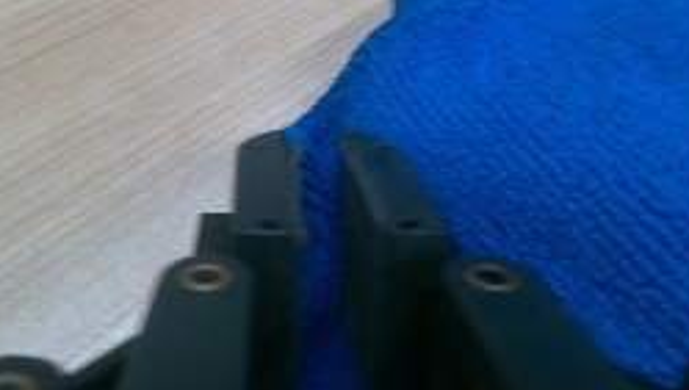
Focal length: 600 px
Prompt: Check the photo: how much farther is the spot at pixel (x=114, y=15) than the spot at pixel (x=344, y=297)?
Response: 33 millimeters

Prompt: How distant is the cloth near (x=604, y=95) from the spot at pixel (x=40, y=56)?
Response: 109 millimeters

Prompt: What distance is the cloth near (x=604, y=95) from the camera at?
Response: 110 millimeters

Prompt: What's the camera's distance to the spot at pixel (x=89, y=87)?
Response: 116 millimeters

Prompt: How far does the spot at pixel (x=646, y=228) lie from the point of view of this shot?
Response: 98 millimeters

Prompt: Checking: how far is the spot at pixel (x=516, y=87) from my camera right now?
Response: 108 millimeters

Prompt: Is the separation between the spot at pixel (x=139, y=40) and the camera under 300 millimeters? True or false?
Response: True

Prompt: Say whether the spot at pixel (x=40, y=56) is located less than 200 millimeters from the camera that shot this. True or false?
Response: True

